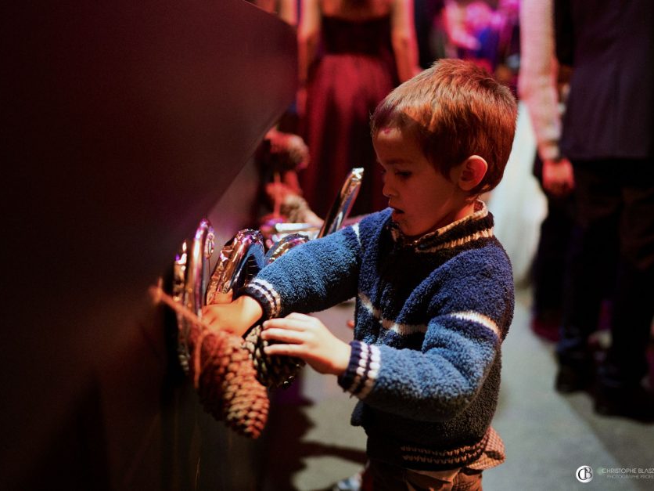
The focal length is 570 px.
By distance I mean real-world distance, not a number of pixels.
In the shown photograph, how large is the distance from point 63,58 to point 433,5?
2004 mm

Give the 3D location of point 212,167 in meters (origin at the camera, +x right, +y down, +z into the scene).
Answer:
(-0.10, -0.07, 0.52)

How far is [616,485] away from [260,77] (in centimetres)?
98

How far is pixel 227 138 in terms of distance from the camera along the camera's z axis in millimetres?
592

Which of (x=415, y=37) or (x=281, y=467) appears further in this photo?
(x=415, y=37)

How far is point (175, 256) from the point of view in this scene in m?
0.41

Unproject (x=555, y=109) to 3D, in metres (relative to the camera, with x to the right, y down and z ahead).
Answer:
(0.56, -0.34, 1.41)

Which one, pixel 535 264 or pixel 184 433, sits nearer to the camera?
pixel 184 433

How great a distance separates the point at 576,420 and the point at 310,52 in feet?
3.87

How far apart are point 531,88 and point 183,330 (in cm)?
127

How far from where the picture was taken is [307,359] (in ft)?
1.39

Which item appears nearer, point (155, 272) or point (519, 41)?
point (155, 272)

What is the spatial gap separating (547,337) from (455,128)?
1504 mm

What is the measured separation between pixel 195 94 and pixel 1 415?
0.32 meters

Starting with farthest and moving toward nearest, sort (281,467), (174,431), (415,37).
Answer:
(415,37), (281,467), (174,431)

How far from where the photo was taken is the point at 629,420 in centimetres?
136

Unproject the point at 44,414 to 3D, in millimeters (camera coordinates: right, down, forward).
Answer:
(-134, 80, 271)

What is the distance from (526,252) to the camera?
224 centimetres

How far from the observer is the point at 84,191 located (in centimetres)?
29

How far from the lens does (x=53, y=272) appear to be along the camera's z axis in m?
0.27

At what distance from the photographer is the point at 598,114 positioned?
4.09 feet

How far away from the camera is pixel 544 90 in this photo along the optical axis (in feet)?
4.59

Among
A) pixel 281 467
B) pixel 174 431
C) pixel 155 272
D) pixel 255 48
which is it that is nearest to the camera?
pixel 155 272
